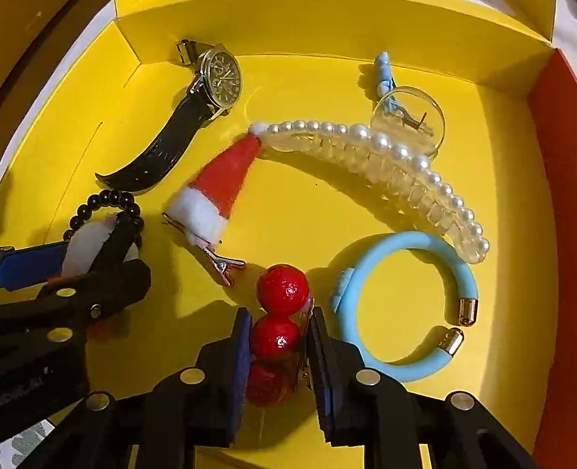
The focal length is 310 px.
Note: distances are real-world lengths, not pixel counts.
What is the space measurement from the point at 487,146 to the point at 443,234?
75mm

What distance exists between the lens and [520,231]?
13.0 cm

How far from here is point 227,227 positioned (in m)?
0.15

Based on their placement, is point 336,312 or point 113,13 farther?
point 113,13

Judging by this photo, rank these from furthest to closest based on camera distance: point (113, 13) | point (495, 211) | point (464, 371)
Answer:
1. point (113, 13)
2. point (495, 211)
3. point (464, 371)

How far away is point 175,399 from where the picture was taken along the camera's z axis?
6.5 centimetres

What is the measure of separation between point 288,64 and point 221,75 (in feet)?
0.18

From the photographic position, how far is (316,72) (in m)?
0.19

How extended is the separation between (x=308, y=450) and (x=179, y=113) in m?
0.17

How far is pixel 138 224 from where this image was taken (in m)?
0.15

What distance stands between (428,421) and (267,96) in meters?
0.19

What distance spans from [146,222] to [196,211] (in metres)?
0.05

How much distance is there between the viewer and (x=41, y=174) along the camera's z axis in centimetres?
16.3

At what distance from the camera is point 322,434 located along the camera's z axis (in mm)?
111

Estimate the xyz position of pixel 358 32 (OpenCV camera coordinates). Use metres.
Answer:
(0.045, -0.129, 0.169)

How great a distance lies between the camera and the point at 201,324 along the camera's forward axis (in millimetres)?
136

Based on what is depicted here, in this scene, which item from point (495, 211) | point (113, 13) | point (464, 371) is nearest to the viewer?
point (464, 371)

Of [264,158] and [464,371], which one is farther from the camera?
[264,158]

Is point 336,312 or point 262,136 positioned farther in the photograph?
point 262,136

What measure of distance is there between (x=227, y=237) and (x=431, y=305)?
0.325 feet

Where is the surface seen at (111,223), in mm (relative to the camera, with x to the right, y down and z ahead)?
(-75, -5, 120)

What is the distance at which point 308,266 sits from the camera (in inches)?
5.46

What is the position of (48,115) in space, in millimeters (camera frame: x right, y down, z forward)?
(-161, -82, 156)
